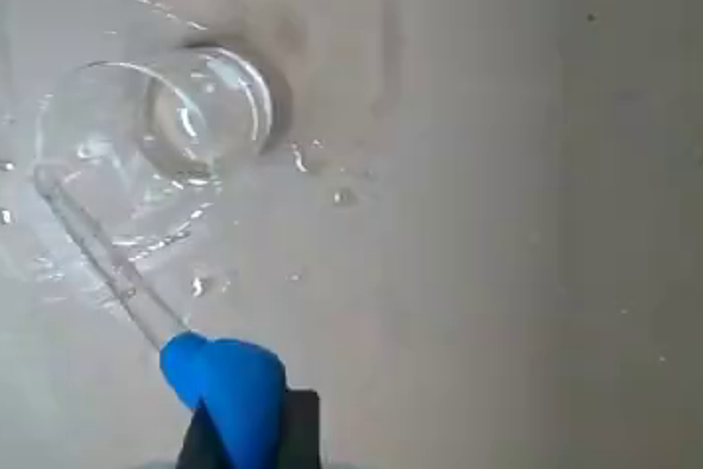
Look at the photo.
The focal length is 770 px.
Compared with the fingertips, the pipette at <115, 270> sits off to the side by 122mm to the left.
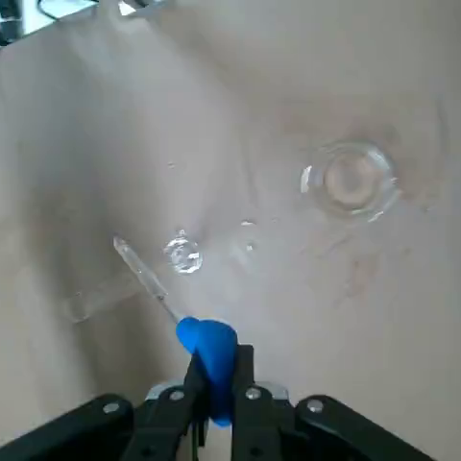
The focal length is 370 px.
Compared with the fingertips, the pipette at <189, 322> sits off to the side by 14mm to the left.
